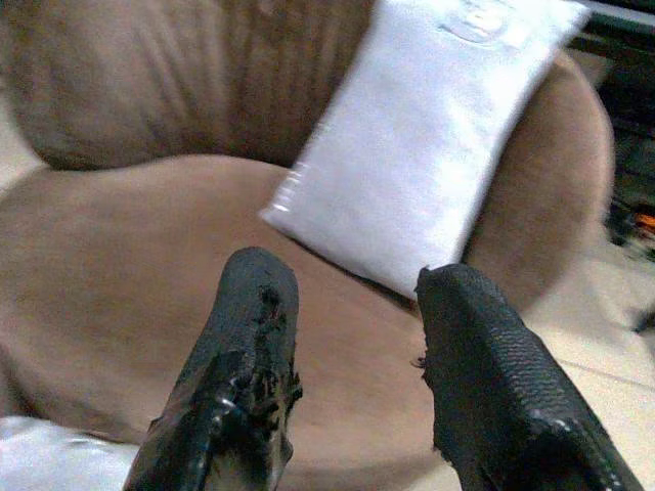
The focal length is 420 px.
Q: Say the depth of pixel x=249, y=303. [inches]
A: 2.8
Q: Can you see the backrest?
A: yes
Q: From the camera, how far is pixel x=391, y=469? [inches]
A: 16.4
